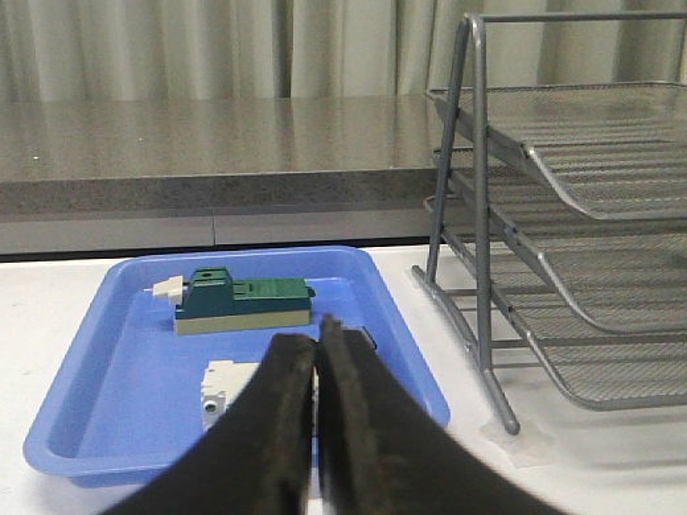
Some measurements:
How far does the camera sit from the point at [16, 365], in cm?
Around 52.9 centimetres.

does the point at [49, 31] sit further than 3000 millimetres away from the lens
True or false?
False.

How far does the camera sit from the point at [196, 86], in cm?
124.5 centimetres from the camera.

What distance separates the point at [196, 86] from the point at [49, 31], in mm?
Roughly 288 millimetres.

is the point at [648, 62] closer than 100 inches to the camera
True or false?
True.

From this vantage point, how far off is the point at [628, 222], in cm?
The depth is 38.4 centimetres.

